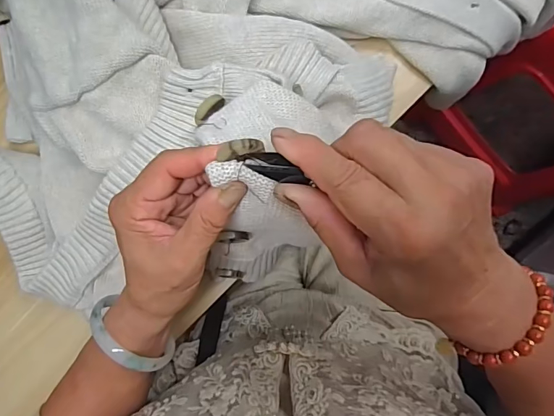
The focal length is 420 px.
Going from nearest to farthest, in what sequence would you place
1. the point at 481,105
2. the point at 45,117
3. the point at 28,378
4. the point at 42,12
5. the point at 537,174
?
the point at 42,12 → the point at 45,117 → the point at 28,378 → the point at 537,174 → the point at 481,105

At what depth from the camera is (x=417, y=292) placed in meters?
0.22

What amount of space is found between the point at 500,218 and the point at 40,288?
111.4 centimetres

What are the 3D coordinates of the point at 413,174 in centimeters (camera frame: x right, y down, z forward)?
(6.1, -1.5, 20.4)

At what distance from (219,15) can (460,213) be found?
0.24 metres

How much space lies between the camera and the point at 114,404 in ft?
1.01

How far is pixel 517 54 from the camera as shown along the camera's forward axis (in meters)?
0.74

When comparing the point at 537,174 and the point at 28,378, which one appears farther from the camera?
the point at 537,174

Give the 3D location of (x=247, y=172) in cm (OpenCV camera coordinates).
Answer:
(-1.7, -1.9, 23.0)

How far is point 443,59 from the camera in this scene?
0.42 metres

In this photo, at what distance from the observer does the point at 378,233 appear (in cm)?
20.2

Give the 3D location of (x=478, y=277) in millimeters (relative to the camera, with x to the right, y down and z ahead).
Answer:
(100, 36, 231)

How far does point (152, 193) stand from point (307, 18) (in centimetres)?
24.2

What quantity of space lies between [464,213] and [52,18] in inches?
12.19

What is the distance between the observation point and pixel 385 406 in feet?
0.98

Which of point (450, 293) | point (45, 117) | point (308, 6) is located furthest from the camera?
point (308, 6)

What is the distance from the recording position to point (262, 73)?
12.66 inches

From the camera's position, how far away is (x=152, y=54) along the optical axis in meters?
0.32

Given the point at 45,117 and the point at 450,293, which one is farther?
the point at 45,117

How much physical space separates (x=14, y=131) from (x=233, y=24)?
271 millimetres

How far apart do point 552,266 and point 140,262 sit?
0.84 m

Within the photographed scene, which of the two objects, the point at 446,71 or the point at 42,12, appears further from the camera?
the point at 446,71

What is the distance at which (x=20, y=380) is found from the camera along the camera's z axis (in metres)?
0.43
